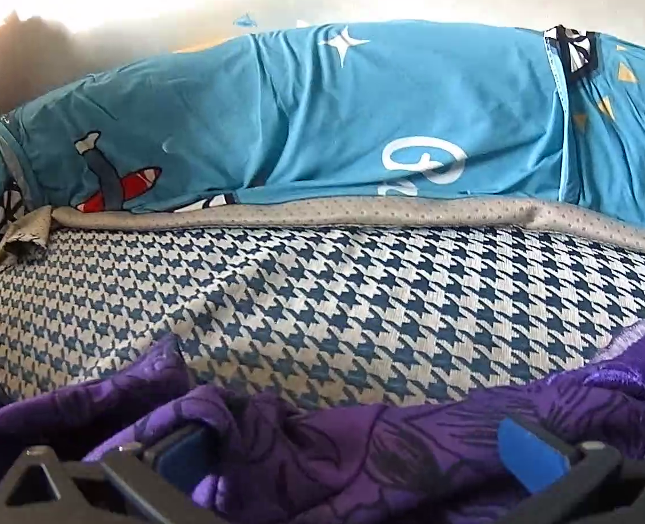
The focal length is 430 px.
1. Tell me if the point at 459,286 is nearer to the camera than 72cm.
Yes
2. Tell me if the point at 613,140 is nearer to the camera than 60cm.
Yes
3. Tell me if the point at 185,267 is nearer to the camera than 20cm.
No
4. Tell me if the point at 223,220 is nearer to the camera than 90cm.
Yes
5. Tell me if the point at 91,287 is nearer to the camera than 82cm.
Yes
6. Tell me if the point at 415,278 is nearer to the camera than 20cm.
No
